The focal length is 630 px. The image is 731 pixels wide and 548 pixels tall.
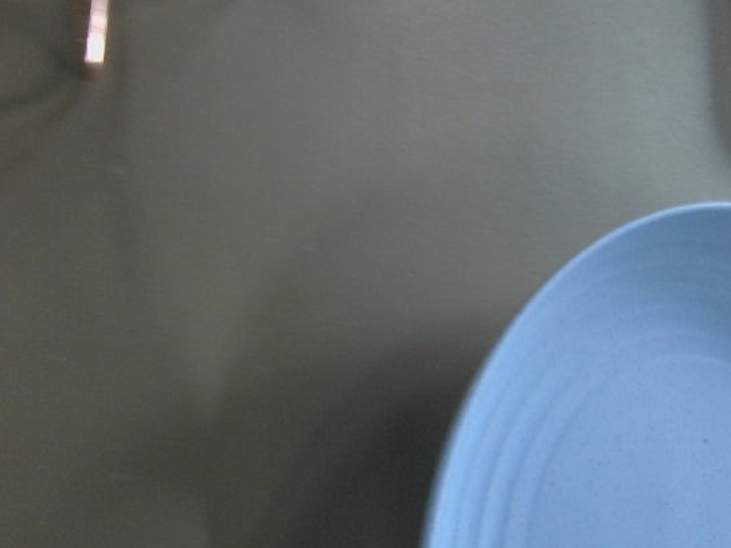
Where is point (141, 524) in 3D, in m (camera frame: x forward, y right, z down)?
(0.175, -0.062, 0.070)

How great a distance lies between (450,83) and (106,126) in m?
0.116

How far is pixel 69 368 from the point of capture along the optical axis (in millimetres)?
174

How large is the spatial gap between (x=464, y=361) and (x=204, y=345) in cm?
8.9

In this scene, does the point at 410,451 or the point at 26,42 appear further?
the point at 410,451

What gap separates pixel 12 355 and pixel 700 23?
0.293 m

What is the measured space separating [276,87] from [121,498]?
0.431ft

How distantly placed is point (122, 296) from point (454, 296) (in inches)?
4.20

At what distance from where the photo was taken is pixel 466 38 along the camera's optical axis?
8.96 inches

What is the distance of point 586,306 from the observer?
0.195 meters

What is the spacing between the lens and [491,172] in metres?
0.225

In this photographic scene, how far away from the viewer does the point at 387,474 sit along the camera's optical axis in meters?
0.203

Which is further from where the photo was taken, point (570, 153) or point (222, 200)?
point (570, 153)

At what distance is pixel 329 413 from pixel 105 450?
0.066 metres

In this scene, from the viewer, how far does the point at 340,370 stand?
0.201 m

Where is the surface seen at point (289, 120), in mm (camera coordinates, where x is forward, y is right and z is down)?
(203, -24, -50)

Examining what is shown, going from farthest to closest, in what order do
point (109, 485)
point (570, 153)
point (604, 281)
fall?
point (570, 153) > point (604, 281) > point (109, 485)

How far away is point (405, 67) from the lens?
8.58 inches

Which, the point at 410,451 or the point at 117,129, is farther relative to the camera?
the point at 410,451

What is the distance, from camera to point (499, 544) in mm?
180

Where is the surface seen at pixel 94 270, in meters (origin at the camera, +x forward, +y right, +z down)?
(0.178, -0.077, -0.001)

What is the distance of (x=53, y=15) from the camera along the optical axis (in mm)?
182

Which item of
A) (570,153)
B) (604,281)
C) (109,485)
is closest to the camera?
(109,485)
